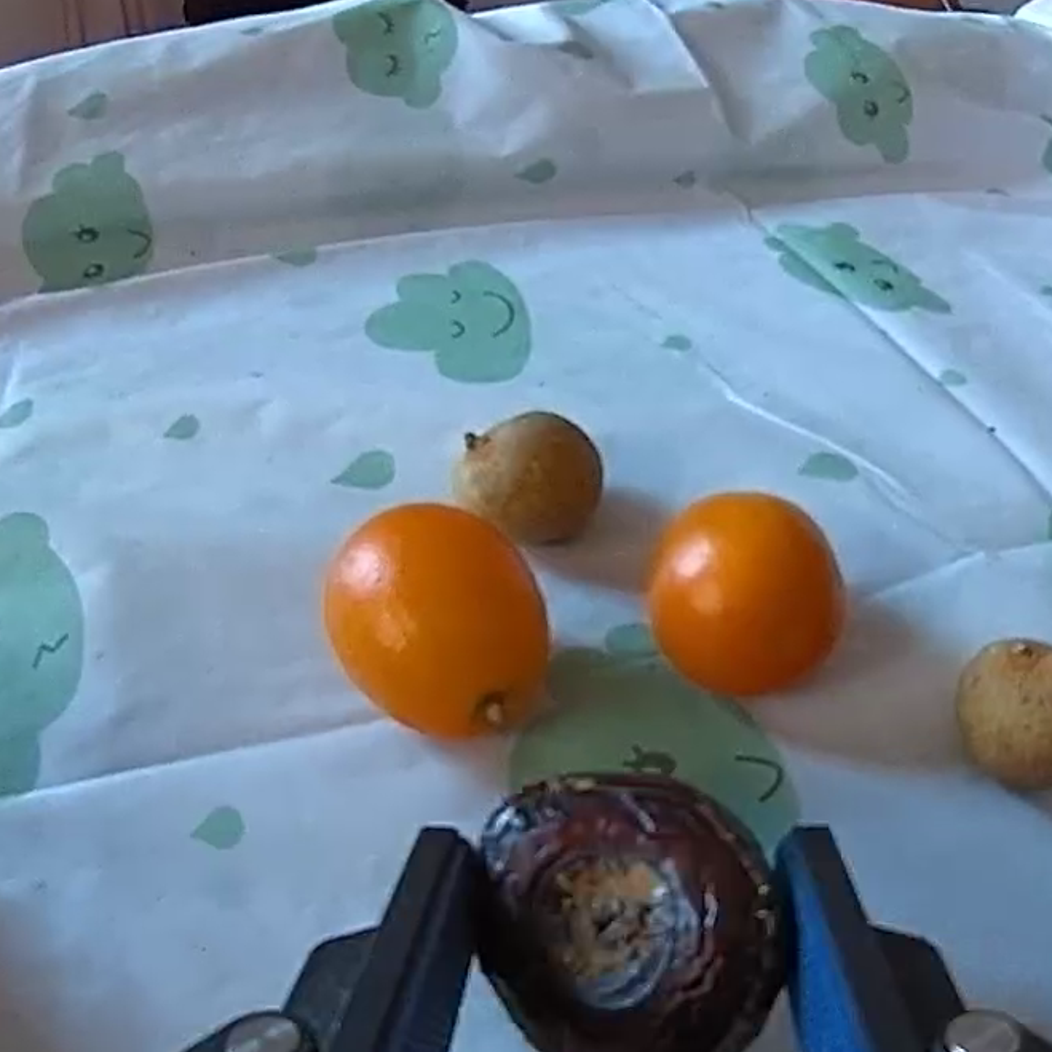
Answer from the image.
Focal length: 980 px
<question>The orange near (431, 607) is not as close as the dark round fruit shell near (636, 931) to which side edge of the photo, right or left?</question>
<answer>Right</answer>
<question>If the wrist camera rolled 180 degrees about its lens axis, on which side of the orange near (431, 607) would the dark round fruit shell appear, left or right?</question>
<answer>Left</answer>
